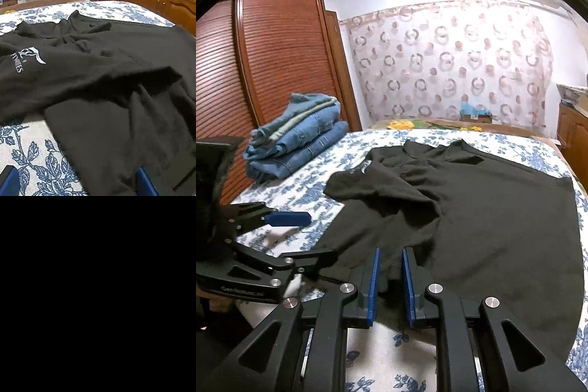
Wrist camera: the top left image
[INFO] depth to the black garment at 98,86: 155 millimeters.
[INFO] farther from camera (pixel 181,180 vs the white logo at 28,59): The white logo at 28,59.
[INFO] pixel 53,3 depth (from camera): 1217 millimeters.
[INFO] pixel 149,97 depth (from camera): 153 millimeters.
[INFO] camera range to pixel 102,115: 145 millimeters.
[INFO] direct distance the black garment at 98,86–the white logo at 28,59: 61 millimeters.
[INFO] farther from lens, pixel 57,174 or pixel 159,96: Pixel 159,96.
